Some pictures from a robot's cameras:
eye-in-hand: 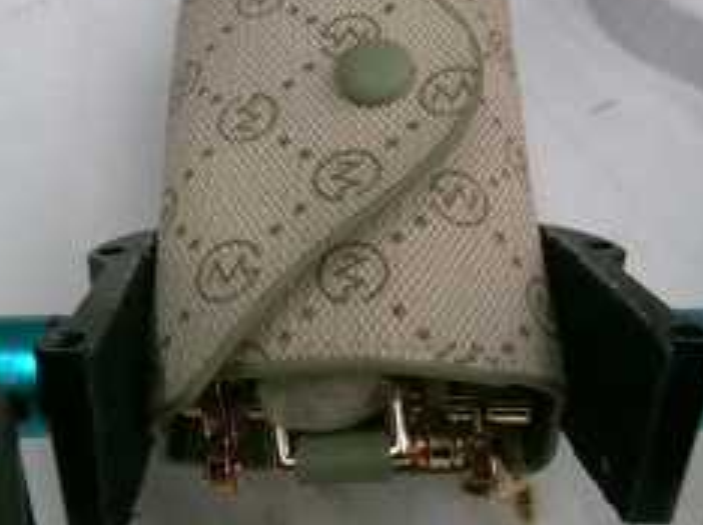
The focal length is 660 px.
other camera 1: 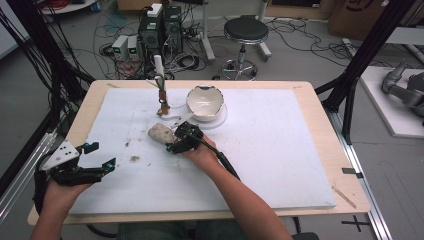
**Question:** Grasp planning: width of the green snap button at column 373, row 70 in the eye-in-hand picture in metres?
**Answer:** It's about 0.011 meters across.

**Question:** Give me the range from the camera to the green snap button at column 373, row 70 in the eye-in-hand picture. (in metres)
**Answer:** Somewhere near 0.089 meters.

